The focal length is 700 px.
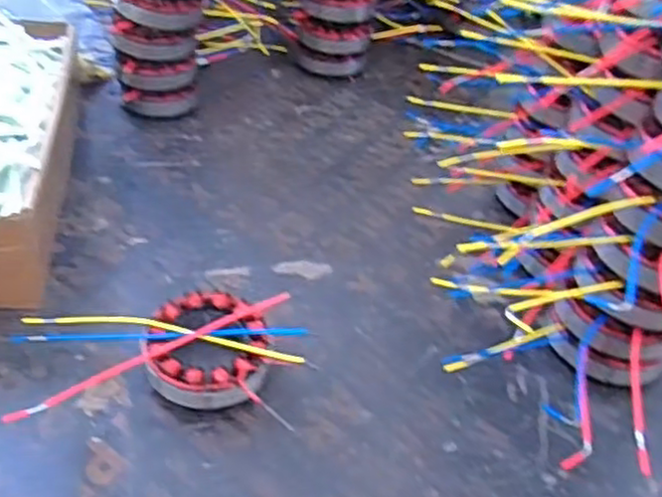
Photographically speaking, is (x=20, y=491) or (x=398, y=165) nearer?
(x=20, y=491)

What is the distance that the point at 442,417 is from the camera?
488 millimetres

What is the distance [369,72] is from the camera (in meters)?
0.853

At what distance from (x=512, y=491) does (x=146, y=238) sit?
0.342 metres

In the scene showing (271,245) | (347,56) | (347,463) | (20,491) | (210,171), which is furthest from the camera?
(347,56)

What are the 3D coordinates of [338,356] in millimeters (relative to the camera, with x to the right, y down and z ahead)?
(5, 78, 510)

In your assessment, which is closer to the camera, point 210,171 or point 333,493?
point 333,493

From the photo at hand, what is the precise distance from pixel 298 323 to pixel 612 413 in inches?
8.95

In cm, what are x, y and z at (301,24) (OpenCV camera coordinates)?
(-3.5, -25.9, 80.3)

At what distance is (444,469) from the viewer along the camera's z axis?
458mm

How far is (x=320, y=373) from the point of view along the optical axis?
49.6cm

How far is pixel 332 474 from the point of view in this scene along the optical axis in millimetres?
440

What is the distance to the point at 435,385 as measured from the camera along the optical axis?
0.507 meters

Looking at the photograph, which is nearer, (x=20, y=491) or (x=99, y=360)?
(x=20, y=491)

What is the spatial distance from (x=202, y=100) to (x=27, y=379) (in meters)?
0.385

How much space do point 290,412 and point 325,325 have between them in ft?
0.282

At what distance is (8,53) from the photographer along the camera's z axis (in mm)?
634

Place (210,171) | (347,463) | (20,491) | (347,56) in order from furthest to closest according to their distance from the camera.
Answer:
1. (347,56)
2. (210,171)
3. (347,463)
4. (20,491)

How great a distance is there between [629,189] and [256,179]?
33.6 centimetres

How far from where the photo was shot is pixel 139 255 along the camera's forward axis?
0.569m

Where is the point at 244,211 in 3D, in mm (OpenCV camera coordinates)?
(-79, -34, 624)

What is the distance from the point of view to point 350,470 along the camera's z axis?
445 millimetres

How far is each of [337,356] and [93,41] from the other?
17.49 inches
